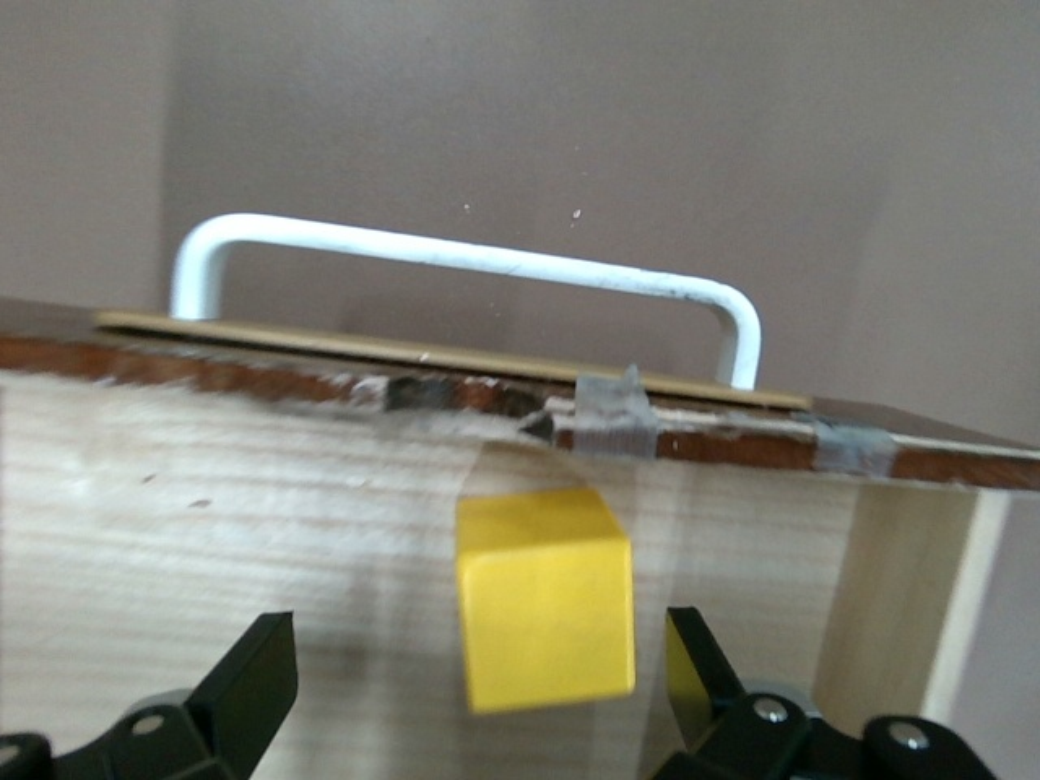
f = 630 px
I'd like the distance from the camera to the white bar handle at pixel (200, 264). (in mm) 167 mm.
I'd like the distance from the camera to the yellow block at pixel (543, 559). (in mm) 164 mm.
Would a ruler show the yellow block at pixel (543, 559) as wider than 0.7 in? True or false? True.
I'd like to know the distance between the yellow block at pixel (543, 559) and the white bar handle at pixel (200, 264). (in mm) 120 mm.
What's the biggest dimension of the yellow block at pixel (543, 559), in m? 0.065 m.
